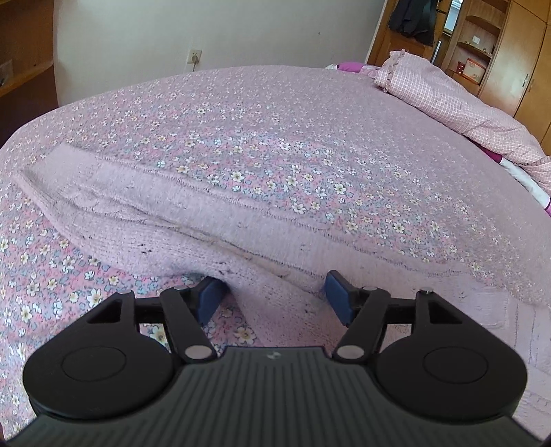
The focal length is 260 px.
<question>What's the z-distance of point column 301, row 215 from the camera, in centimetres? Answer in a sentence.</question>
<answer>Point column 301, row 215 lies at roughly 23 centimetres from the camera.</answer>
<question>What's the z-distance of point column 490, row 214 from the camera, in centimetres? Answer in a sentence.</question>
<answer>Point column 490, row 214 lies at roughly 34 centimetres from the camera.</answer>
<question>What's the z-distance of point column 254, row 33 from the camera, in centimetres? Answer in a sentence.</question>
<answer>Point column 254, row 33 lies at roughly 171 centimetres from the camera.</answer>
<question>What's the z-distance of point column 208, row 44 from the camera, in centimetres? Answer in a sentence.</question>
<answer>Point column 208, row 44 lies at roughly 153 centimetres from the camera.</answer>
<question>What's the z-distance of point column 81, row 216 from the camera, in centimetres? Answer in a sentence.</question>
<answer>Point column 81, row 216 lies at roughly 16 centimetres from the camera.</answer>
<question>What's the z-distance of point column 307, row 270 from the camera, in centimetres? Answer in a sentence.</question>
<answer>Point column 307, row 270 lies at roughly 18 centimetres from the camera.</answer>
